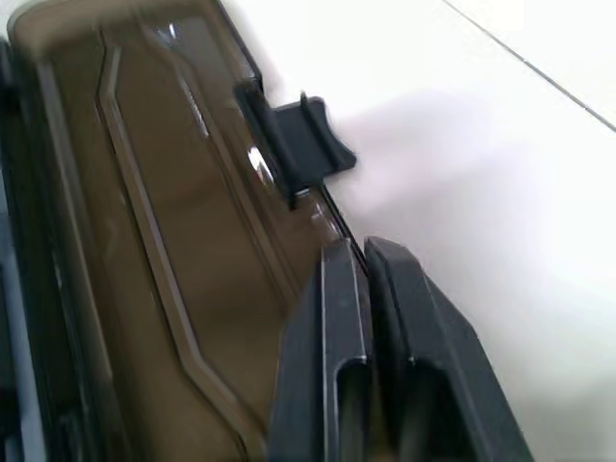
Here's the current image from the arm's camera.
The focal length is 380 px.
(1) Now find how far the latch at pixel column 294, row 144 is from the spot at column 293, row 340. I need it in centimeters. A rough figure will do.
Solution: Estimated: 7cm.
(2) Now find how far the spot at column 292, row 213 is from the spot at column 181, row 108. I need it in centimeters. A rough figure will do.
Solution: Estimated: 6cm.
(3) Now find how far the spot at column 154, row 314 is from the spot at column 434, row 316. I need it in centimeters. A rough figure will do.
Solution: Estimated: 8cm.
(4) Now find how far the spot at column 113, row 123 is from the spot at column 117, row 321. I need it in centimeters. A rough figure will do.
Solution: Estimated: 8cm.
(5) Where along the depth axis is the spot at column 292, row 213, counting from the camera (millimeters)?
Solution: Roughly 121mm from the viewpoint.
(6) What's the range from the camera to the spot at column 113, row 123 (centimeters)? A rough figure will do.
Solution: Approximately 14cm.
